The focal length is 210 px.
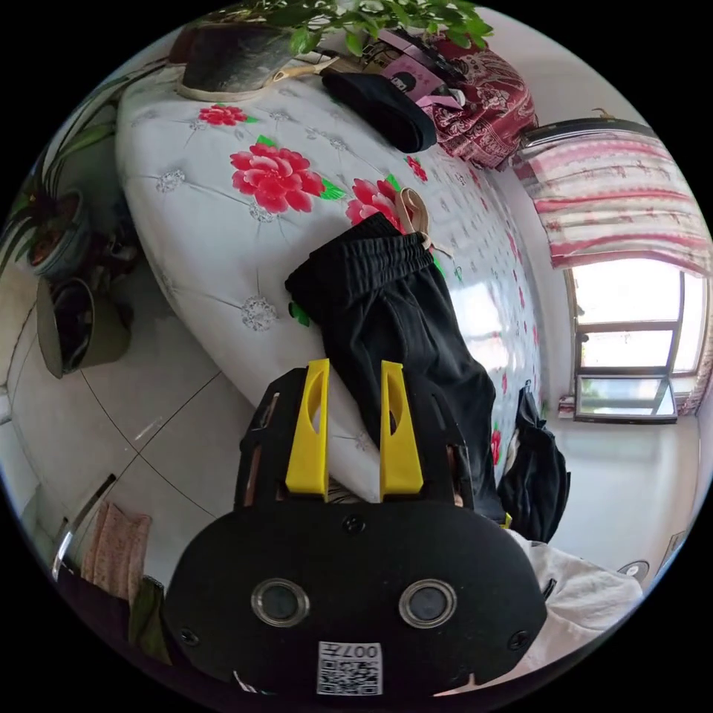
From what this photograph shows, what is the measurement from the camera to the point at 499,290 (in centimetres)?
60.2

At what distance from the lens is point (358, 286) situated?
15.5cm

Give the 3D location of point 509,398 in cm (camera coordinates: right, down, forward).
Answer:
(55.9, 13.8, 65.6)

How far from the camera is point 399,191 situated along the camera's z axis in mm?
261

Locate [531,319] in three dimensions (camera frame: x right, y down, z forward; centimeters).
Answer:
(112.8, -27.6, 108.5)

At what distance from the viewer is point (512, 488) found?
1.999ft

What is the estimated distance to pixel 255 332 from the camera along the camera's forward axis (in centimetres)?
15.3

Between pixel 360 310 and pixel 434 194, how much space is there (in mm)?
411

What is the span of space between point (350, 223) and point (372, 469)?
0.295 meters

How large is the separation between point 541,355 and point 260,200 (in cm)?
210.8

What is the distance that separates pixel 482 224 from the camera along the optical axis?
0.570m

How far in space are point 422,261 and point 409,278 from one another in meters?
0.026

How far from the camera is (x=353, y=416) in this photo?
0.681 ft

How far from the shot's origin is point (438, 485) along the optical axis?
6.0 cm

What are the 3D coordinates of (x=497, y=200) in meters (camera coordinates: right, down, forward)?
(0.825, -0.975, 0.862)

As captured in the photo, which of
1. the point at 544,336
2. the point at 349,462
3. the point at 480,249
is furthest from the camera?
the point at 544,336

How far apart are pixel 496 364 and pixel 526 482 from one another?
1.883 feet

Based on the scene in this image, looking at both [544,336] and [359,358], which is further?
[544,336]

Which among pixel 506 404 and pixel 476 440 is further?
pixel 506 404

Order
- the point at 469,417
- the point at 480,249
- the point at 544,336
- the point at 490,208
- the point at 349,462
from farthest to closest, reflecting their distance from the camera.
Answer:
the point at 544,336 > the point at 490,208 > the point at 480,249 > the point at 469,417 > the point at 349,462

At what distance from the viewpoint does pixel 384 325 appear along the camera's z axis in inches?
7.28

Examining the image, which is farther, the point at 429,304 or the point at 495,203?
the point at 495,203

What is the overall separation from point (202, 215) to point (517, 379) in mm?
1035
